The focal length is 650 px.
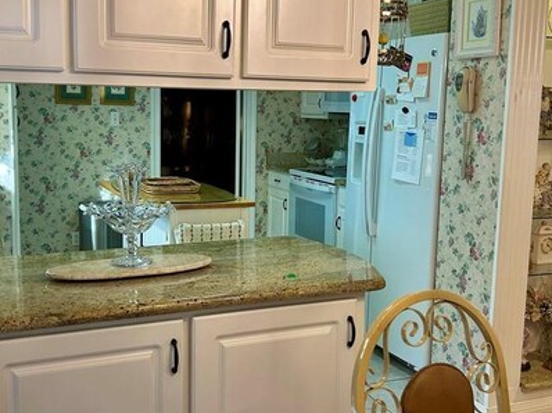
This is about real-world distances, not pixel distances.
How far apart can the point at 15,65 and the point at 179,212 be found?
1893 millimetres

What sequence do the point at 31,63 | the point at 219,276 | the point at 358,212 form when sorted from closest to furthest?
the point at 31,63 → the point at 219,276 → the point at 358,212

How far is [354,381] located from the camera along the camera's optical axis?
1365mm

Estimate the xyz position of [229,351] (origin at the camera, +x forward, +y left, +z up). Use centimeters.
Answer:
(184, 13, -41)

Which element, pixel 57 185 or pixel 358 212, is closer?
pixel 358 212

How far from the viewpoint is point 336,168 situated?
489 centimetres

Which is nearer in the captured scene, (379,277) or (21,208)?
(379,277)

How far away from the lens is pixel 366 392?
4.59 ft

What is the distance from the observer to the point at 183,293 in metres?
1.80

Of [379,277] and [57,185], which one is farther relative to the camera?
[57,185]

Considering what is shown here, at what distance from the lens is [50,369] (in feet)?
5.40

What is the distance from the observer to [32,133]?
199 inches

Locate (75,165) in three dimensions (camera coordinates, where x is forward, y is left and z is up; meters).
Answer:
(5.20, 1.62, 0.33)

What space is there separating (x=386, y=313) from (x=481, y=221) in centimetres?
186

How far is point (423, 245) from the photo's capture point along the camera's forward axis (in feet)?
11.5

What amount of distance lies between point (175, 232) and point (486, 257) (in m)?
1.59

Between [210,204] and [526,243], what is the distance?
1.61 m

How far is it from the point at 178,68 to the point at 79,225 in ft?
12.4

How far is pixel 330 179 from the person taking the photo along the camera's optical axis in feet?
14.3

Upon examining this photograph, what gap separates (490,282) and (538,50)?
109cm

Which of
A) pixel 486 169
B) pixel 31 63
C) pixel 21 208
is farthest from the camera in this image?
pixel 21 208

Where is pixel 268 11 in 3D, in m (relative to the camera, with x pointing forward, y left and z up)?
(1.87, 0.02, 0.57)

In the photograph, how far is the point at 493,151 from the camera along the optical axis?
3.06m
